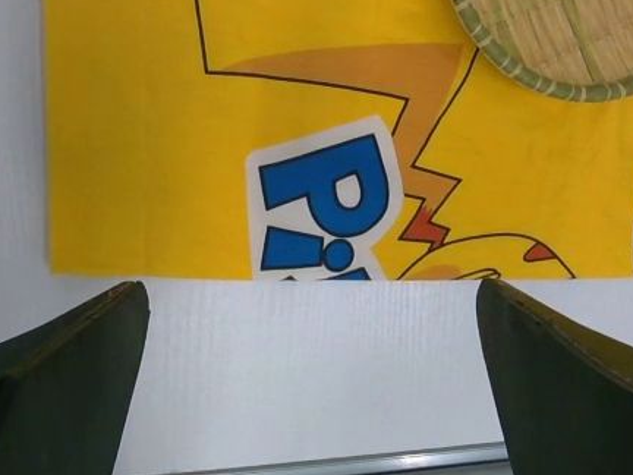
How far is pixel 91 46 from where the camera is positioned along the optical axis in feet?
0.837

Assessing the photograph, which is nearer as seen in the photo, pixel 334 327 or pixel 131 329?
pixel 131 329

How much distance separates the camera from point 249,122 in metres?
0.280

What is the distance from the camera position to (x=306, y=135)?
0.288 meters

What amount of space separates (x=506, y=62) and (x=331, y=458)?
0.239m

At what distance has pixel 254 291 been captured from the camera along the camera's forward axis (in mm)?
302

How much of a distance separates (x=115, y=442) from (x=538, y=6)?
11.12 inches

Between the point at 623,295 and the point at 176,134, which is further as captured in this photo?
the point at 623,295

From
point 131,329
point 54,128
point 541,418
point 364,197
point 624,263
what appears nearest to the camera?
point 541,418

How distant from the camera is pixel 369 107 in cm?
29.2

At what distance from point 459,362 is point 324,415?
86 mm

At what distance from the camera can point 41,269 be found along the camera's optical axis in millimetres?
274

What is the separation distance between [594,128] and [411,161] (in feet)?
0.364

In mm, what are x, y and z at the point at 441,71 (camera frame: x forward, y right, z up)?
(295, 65, 86)

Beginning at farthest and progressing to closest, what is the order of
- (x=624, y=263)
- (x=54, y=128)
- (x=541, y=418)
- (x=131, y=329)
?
(x=624, y=263) > (x=54, y=128) > (x=131, y=329) > (x=541, y=418)

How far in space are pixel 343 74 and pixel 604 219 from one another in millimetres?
182

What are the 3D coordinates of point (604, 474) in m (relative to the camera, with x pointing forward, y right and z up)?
(0.086, 0.043, -0.035)

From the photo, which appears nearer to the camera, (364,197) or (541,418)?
(541,418)

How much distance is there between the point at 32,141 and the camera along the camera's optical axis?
259mm

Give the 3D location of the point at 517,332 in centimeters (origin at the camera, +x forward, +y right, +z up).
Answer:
(12.1, 4.2, -2.0)

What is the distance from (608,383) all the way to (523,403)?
36 mm

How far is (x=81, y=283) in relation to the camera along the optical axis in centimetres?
28.0

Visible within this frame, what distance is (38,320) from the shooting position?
10.99 inches
